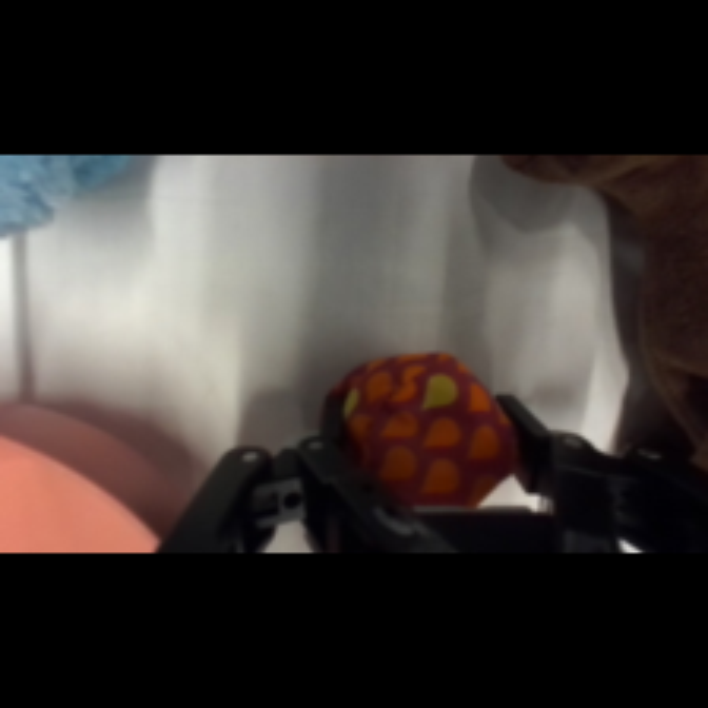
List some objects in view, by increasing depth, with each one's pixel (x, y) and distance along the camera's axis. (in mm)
blue fluffy toy: [33, 188]; 87 mm
brown plush toy: [668, 194]; 123 mm
pink plate: [45, 507]; 152 mm

